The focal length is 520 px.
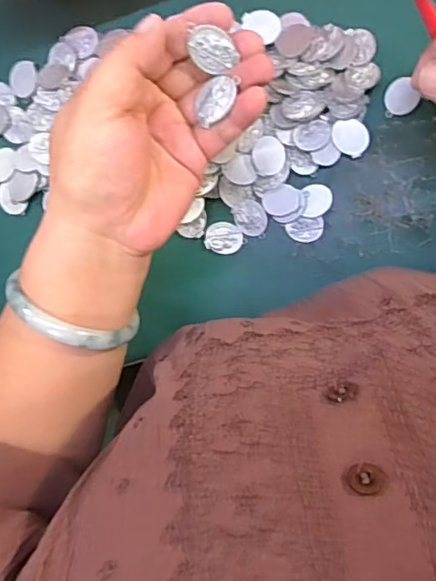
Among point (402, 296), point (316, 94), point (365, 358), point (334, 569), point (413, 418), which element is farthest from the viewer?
point (316, 94)

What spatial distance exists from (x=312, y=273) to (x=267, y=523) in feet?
0.670

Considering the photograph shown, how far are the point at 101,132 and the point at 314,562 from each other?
18.7 centimetres

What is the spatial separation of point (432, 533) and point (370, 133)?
0.845 ft

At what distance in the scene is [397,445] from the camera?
18.9 centimetres

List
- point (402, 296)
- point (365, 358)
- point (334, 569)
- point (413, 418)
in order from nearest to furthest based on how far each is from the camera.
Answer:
1. point (334, 569)
2. point (413, 418)
3. point (365, 358)
4. point (402, 296)

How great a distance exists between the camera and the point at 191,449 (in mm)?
205

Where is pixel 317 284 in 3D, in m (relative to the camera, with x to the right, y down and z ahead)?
(0.068, -0.004, 0.354)

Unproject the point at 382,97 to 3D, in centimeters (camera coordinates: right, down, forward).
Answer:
(10.9, -12.7, 33.8)

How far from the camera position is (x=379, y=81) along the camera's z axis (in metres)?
0.335

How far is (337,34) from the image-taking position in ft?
1.109

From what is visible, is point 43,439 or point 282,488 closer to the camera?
point 282,488

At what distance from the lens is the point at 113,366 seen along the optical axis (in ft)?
0.980

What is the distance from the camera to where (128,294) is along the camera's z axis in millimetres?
277

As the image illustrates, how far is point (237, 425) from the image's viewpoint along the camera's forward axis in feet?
0.677

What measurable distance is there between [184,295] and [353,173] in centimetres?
14.2

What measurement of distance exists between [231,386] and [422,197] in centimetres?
20.0

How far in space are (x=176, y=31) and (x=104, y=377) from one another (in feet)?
0.600

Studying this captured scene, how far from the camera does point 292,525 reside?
0.176m

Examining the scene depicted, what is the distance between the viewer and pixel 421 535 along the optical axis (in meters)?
0.169

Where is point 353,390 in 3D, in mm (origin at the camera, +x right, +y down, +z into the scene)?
(55, 40, 206)

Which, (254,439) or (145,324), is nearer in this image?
(254,439)

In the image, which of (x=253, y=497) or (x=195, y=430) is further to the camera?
(x=195, y=430)
